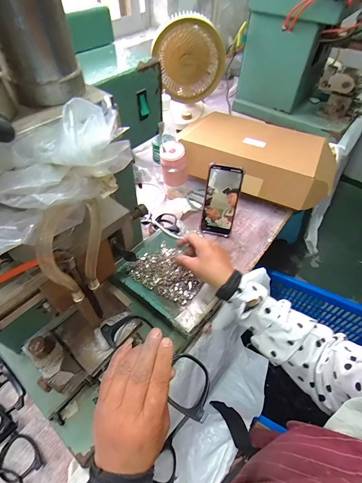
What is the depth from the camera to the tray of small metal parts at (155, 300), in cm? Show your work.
Edges: (133, 249), (208, 314)
Real size parallel to the image plane ~ 18.5 cm
Apparent size = sqrt((208 - 133)**2 + (314 - 249)**2) = 99 px
Focal length ~ 260 px
Depth = focal length * real size / apparent size = 260 * 18.5 / 99 = 48.6 cm
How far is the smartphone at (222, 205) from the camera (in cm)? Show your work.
Edges: (228, 166), (215, 235)
Real size parallel to the image plane ~ 16.3 cm
Apparent size = sqrt((228 - 215)**2 + (235 - 166)**2) = 70 px
Depth = focal length * real size / apparent size = 260 * 16.3 / 70 = 60.5 cm
